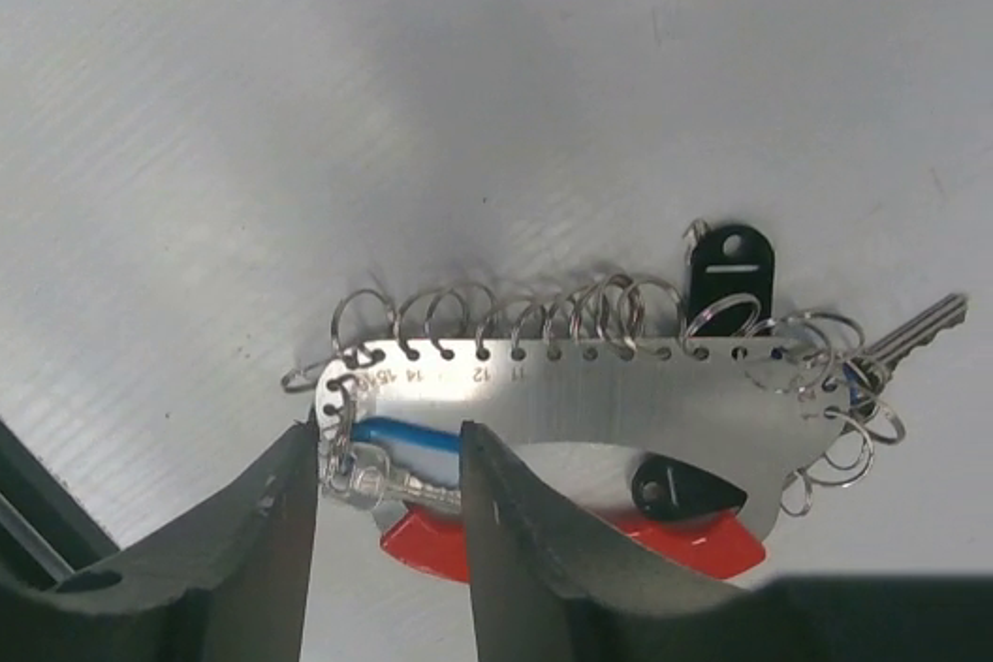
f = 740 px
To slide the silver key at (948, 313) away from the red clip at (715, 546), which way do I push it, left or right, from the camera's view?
right
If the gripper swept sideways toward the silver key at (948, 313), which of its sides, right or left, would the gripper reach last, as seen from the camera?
right
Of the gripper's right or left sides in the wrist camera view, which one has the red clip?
right
